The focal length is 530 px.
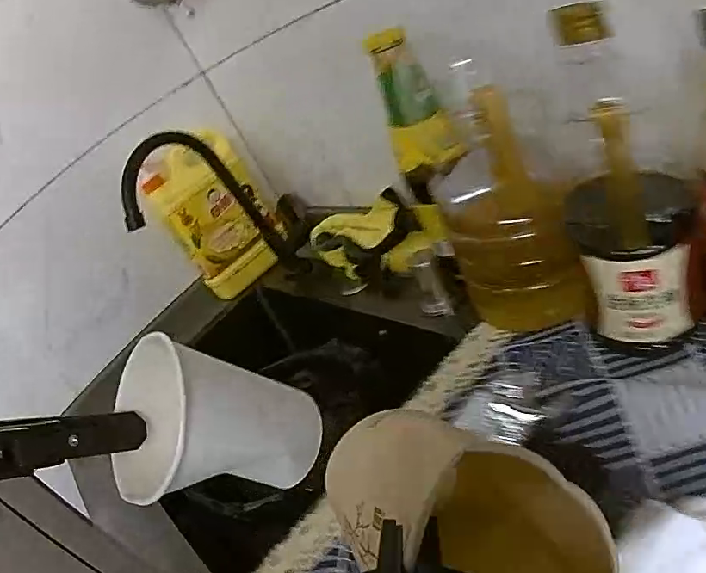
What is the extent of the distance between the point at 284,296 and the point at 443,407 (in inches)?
14.70

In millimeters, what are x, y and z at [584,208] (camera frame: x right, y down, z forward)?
(161, -62, 350)

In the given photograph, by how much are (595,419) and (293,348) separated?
556mm

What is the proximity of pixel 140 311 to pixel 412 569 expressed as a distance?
0.755m

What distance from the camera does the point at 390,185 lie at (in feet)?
2.128

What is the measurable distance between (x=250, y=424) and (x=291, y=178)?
2.073 feet

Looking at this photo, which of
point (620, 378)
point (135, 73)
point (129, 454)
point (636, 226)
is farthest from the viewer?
point (135, 73)

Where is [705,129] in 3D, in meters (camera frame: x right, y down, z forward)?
(0.208, -0.110, 0.263)

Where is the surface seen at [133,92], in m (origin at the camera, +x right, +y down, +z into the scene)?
(-0.328, -0.307, 0.715)

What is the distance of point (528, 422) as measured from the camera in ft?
0.998

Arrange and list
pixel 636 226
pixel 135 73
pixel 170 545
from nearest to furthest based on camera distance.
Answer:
pixel 636 226
pixel 170 545
pixel 135 73

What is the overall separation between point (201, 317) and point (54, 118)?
1.270 ft

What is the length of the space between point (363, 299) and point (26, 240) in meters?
0.489

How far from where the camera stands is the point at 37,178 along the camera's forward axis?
0.649 metres

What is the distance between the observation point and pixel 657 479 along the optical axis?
27.7 centimetres

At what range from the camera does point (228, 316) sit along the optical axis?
76.2 cm

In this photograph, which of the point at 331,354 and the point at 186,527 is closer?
the point at 186,527

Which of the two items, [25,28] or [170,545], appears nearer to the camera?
[170,545]

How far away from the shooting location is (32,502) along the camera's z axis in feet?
2.238

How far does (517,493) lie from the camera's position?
0.139m

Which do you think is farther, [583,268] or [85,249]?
[85,249]

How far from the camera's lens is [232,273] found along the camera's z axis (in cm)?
77.4

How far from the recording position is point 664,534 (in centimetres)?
18.4
